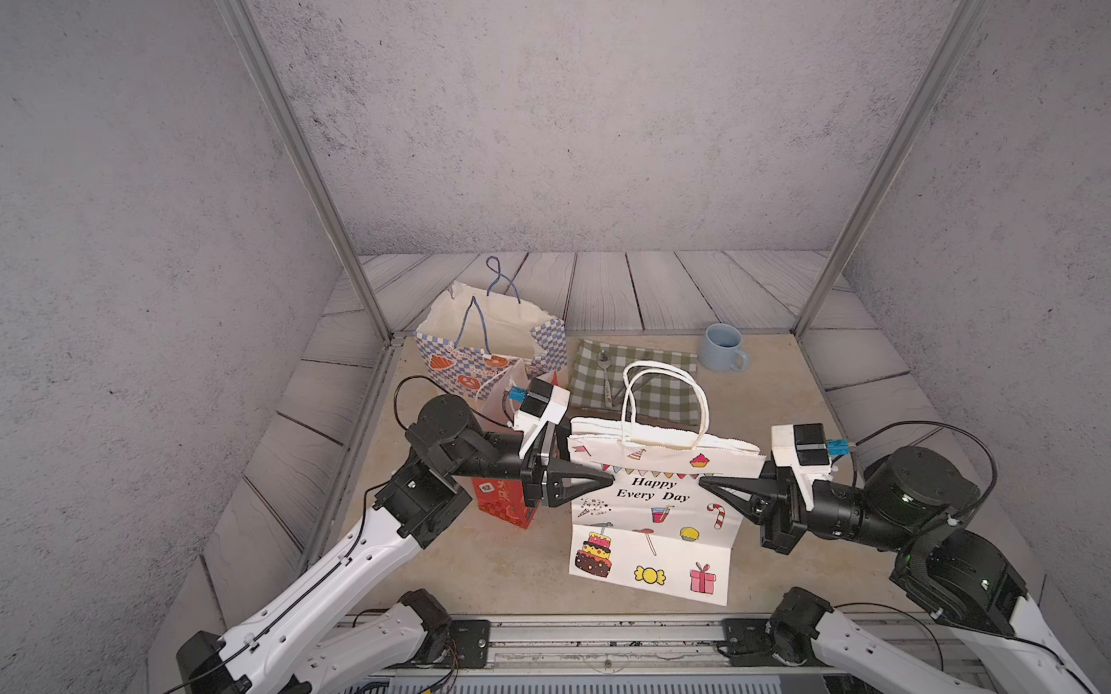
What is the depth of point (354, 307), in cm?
113.0
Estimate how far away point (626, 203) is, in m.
0.99
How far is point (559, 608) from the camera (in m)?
0.79
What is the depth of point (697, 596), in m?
0.57
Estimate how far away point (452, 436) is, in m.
0.45
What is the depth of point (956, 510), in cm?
36.6
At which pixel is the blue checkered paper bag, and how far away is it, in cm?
(465, 334), 85.1 cm
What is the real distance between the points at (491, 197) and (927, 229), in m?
0.87
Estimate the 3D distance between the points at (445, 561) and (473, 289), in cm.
55.5
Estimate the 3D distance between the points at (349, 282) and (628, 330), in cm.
75.1
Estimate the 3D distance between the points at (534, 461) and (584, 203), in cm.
68.9
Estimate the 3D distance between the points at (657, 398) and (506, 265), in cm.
50.4
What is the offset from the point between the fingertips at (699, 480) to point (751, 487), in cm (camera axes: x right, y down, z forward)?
4.3, -0.3, -3.8
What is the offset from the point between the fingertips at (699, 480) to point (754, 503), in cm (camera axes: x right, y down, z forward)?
5.4, 2.0, -2.0
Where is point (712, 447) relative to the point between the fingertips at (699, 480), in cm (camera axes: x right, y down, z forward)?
-0.1, -4.6, -4.4
